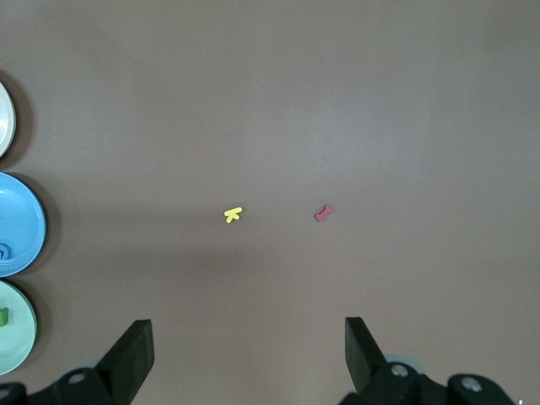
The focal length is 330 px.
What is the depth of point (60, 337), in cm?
63.7
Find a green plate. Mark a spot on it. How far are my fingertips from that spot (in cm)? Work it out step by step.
Where the fingertips would meet: pixel (250, 322), depth: about 16.4 cm
Green plate: pixel (19, 332), depth: about 63.1 cm
Forward = object depth - fingertip depth = 63.1 - 16.4 = 46.7 cm
Right of the fingertips: about -48.1 cm
Down from the fingertips: about 19.2 cm
Distance = sqrt(forward^2 + right^2 + down^2) = sqrt(46.7^2 + (-48.1)^2 + 19.2^2) = 69.7 cm
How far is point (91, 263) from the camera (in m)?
0.621
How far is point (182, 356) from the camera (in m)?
0.638
